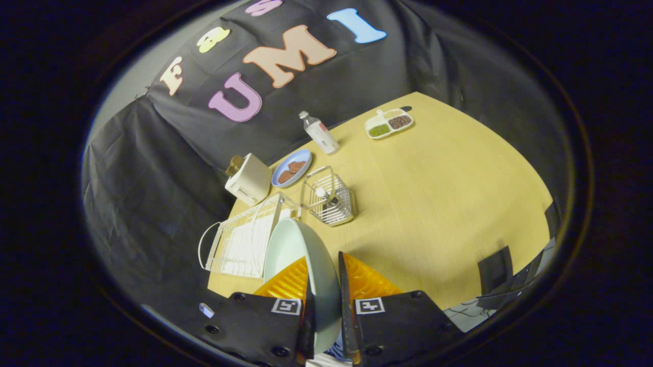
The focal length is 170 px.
depth at the bottle: 0.53 m.
can see the blue dish: Yep.
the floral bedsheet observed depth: No floral bedsheet in this image.
point 396,107–point 374,281 distance: 0.71 m.
